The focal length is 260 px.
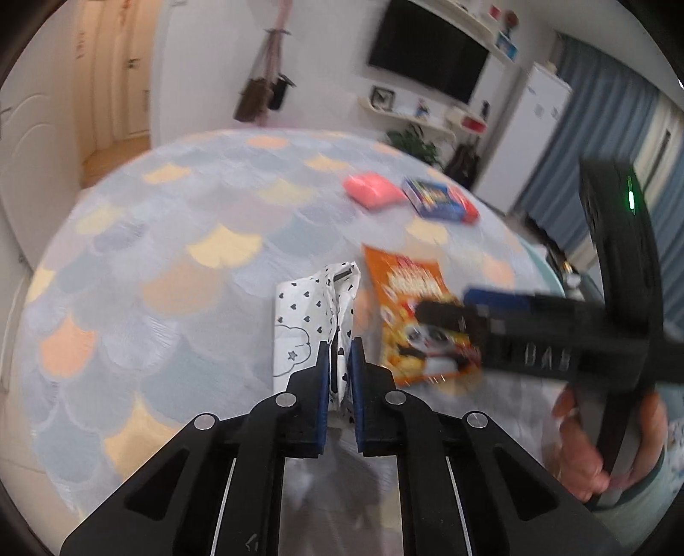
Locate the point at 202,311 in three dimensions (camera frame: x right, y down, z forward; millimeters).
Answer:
(-85, 17, 144)

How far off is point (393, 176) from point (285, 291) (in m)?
0.246

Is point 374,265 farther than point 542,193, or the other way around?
point 542,193

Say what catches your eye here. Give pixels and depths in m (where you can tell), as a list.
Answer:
- orange snack bag (410, 299)
- crumpled white paper wrapper (314, 312): 0.146 m

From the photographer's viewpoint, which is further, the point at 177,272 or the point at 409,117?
the point at 409,117

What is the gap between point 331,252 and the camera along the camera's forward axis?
0.667ft

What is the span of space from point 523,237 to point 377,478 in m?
2.884

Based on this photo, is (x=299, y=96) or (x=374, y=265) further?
(x=299, y=96)

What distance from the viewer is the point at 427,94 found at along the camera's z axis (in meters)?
1.633

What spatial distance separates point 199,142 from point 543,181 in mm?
3099

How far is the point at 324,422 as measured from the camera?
0.066 m

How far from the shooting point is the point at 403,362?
149 mm

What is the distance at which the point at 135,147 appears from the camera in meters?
1.696

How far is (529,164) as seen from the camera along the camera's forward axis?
6.310ft

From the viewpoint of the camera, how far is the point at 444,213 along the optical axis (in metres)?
0.281

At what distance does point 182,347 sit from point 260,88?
140.0cm

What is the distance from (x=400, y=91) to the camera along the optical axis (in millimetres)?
1565

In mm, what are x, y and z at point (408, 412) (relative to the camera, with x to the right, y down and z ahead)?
(18, 36, 65)
